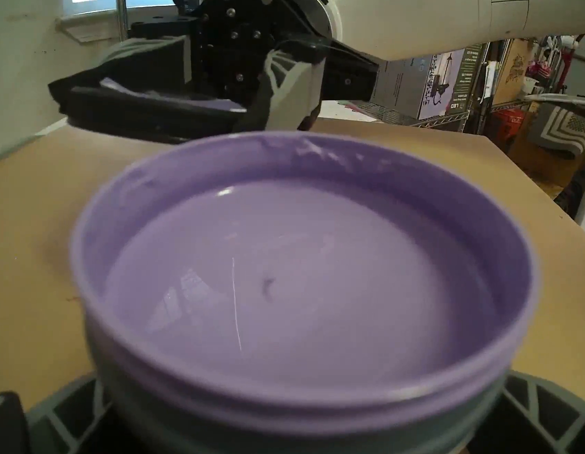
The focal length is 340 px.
Query: What depth does the camera see point (504, 81) at?
Result: 1536 mm
Query: What's the distance to point (529, 336) from the camera position?
Result: 129 mm
Query: How far away does point (92, 100) sit from the point where this was shot?
Result: 127 mm
Query: Point (571, 222) further away than point (141, 148)? True or false?
Result: false
Query: What depth does the camera see point (170, 159) at?
Result: 89 mm
